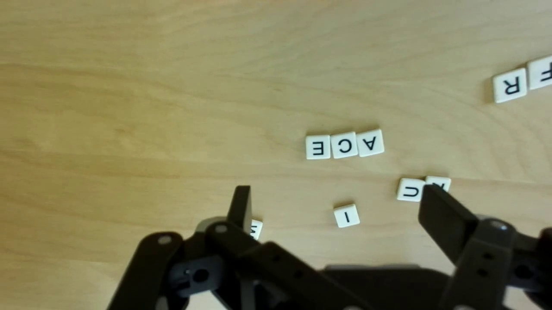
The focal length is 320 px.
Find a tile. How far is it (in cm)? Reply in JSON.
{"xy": [510, 81], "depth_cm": 21.4}
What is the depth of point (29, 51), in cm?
23.1
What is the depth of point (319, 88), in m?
0.229
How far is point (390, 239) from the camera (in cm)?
28.2
